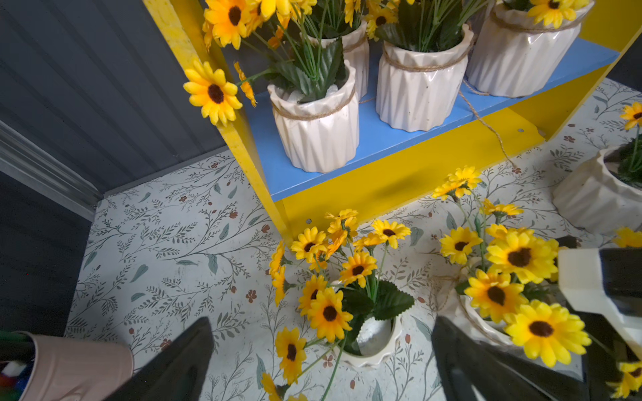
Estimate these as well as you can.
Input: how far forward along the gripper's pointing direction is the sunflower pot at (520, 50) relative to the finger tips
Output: 22.1 cm or so.
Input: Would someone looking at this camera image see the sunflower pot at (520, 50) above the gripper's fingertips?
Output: Yes.
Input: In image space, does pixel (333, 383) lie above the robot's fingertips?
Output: No.
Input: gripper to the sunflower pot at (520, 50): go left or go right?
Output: Going by the photo, right.
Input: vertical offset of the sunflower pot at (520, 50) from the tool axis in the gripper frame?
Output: Nudge it 11.3 cm up.
